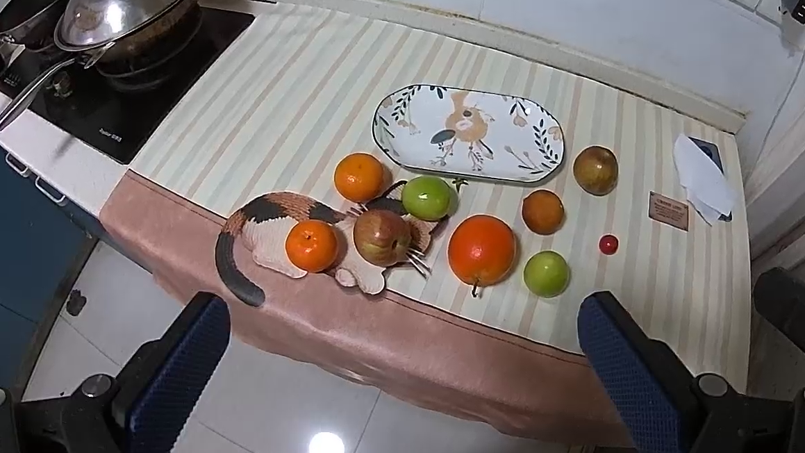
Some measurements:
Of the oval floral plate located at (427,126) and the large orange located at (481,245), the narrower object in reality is the large orange.
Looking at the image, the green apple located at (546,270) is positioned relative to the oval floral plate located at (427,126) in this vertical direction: down.
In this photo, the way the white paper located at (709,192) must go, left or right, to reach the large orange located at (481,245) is left.
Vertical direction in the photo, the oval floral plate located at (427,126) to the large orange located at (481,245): down.
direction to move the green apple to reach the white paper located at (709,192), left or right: right
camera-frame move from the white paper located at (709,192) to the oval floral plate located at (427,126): 439 millimetres to the left, 97 millimetres up and 86 millimetres forward
